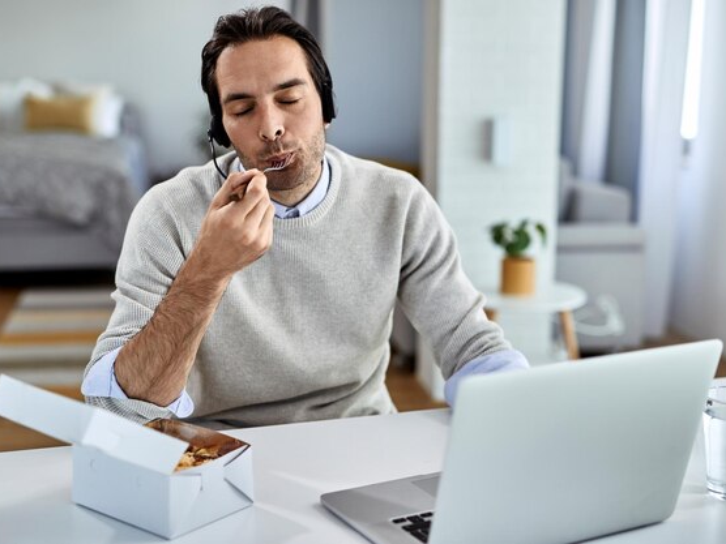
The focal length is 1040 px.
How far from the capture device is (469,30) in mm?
3308

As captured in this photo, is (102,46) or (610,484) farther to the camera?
(102,46)

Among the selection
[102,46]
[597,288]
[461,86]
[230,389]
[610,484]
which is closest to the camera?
[610,484]

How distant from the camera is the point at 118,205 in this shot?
5.51m

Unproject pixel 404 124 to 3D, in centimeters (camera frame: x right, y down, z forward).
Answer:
(23, -82, 577)

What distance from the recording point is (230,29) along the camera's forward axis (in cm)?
156

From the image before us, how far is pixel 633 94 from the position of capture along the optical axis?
4.64 meters

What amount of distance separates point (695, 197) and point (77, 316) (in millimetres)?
2874

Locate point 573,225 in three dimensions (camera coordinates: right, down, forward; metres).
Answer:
(0.83, -0.18, 4.09)

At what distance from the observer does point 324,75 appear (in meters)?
1.63

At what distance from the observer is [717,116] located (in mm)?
4201

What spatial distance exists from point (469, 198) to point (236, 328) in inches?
77.7

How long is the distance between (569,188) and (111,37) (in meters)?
4.36

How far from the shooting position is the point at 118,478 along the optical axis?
3.51ft

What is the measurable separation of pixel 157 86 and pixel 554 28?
4.71 m

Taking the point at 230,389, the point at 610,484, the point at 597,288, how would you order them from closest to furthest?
the point at 610,484
the point at 230,389
the point at 597,288

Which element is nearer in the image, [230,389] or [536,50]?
[230,389]

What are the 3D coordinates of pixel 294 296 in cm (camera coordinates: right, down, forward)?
(-11, 4, 160)

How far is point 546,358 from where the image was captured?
143 inches

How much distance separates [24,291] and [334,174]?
4.23 meters

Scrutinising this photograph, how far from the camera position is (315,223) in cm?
163

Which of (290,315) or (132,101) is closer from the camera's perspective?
(290,315)

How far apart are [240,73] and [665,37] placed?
3.03m
